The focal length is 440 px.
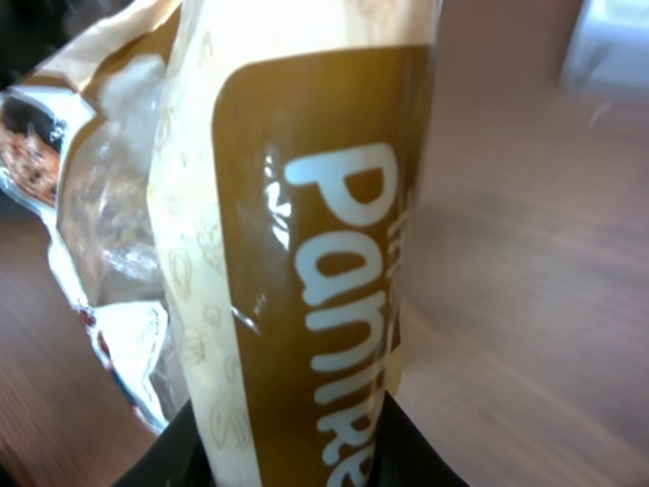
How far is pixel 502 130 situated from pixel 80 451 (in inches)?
19.28

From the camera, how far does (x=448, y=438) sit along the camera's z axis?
322mm

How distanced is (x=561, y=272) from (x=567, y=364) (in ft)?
0.209

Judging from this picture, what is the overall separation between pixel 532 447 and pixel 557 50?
0.299 m

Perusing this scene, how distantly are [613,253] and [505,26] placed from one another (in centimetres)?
20.4

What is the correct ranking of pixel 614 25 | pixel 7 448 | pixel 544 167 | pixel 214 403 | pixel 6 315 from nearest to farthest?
pixel 214 403 → pixel 614 25 → pixel 544 167 → pixel 7 448 → pixel 6 315

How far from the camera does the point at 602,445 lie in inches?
11.56

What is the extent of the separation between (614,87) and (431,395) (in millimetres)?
261

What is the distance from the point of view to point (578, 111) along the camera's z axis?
340mm

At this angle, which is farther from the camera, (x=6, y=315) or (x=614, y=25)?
(x=6, y=315)

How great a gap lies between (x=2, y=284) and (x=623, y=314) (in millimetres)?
622

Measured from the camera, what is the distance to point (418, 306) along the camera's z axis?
0.347 m

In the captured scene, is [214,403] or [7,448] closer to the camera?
[214,403]

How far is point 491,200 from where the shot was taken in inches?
13.63

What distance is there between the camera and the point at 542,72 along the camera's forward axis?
1.163 feet

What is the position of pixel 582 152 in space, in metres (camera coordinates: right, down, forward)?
(0.190, -0.068, 0.333)

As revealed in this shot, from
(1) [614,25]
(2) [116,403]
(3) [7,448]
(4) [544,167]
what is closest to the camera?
(1) [614,25]

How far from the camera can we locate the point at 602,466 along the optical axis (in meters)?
0.292

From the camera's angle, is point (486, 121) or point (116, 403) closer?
point (486, 121)

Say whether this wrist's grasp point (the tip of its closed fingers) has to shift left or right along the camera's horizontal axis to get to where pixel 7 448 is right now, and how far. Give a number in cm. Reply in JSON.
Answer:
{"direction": "left", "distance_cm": 33.7}

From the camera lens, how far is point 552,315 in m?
0.318

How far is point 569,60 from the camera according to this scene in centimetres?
32.1

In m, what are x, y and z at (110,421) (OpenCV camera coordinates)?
(-0.210, 0.174, 0.417)

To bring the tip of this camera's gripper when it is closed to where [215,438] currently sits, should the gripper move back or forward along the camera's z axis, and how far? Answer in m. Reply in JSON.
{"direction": "back", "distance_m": 0.031}

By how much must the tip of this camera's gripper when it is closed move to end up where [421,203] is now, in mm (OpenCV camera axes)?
(84, -67, 269)

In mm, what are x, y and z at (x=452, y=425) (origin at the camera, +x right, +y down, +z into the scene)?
(92, 132, 323)

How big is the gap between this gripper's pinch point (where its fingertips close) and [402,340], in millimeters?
264
